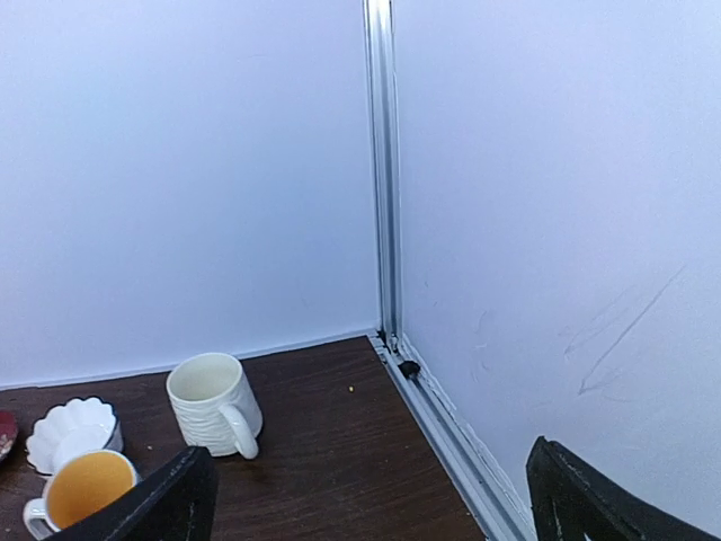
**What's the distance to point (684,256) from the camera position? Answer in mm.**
155mm

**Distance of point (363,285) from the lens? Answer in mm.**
611mm

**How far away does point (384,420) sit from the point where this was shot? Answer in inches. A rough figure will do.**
17in

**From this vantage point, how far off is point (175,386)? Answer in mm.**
379mm

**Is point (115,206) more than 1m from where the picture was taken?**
Nope

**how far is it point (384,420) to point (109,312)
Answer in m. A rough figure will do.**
0.44m

